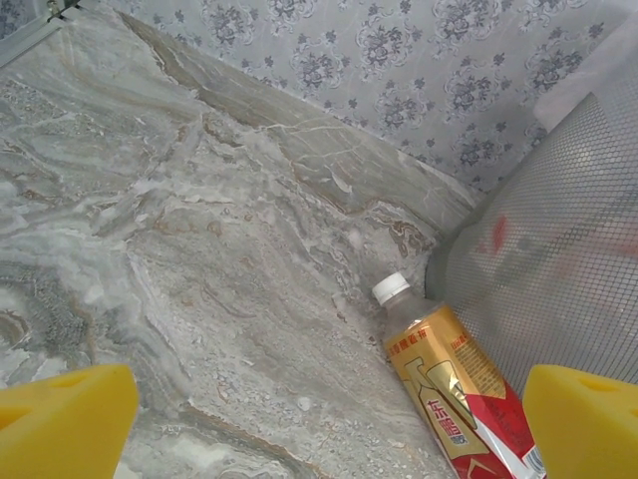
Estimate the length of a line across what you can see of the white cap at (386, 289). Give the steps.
Real size ≈ 3.0 cm
Endpoints: (375, 297), (404, 278)
Size in the image = √((404 - 375)² + (297 - 278)²) = 35 px
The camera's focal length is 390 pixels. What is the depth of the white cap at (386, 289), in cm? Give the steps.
Depth = focal length × real size / size in the image = 390 × 3.0 / 35 = 33.4 cm
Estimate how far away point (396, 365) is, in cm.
32.6
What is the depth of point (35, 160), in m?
0.322
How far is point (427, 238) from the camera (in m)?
0.445
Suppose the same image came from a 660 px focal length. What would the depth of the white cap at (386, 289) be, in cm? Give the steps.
Depth = focal length × real size / size in the image = 660 × 3.0 / 35 = 56.6 cm
